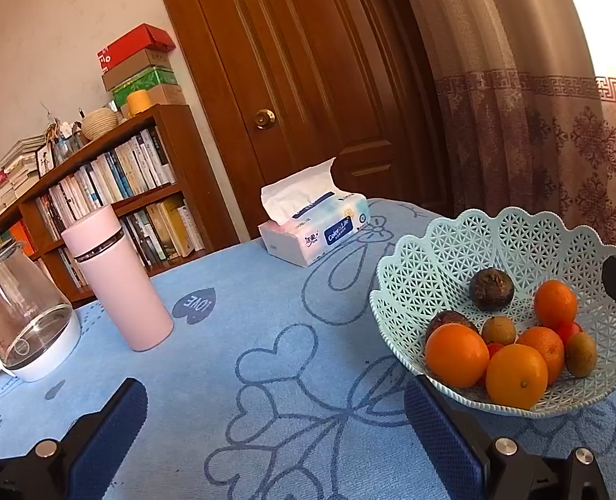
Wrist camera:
How far away from the viewer does point (150, 227) sit?
Answer: 108.2 centimeters
nearer the camera? point (296, 482) or point (440, 323)
Answer: point (296, 482)
Now find how far point (408, 82) is from point (440, 323).
Answer: 106.2 centimeters
Which one is closer to the lens, point (484, 378) or point (408, 82), in this image?
Answer: point (484, 378)
Could you tell me how far apart point (484, 378) and point (296, 482) really are?
Answer: 12.8 centimeters
